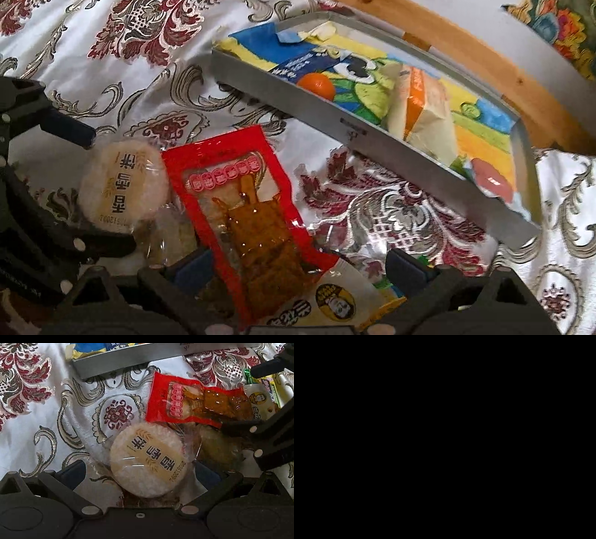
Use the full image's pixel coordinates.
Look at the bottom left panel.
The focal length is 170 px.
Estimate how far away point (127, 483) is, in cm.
13.1
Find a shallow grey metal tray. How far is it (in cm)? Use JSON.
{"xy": [161, 355], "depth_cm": 23.7}
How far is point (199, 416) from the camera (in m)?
0.171
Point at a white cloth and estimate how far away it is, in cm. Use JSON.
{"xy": [25, 423], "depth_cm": 16.5}
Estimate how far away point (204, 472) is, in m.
0.112
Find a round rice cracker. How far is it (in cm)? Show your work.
Location: (149, 460)
Edge pixels: (134, 423), (162, 495)
Apparent size = sqrt((162 - 134)^2 + (495 - 423)^2) = 77 px
Actual size: about 6.9 cm
Distance = focal length * actual size / apparent size = 170 * 6.9 / 77 = 15.2 cm
